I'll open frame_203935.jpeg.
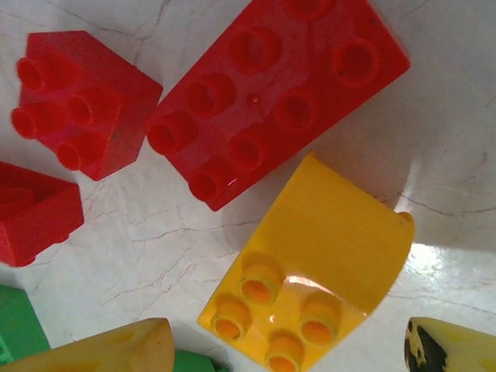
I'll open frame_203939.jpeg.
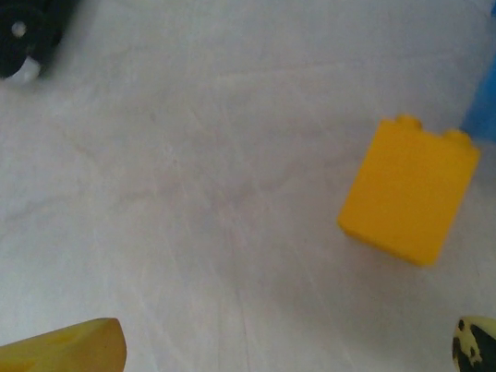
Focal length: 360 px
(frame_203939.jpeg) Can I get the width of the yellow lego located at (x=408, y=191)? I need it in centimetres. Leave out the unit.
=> 3.1
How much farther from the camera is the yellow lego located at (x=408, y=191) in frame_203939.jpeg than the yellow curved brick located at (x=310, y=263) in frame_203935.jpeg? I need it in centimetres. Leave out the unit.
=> 2.6
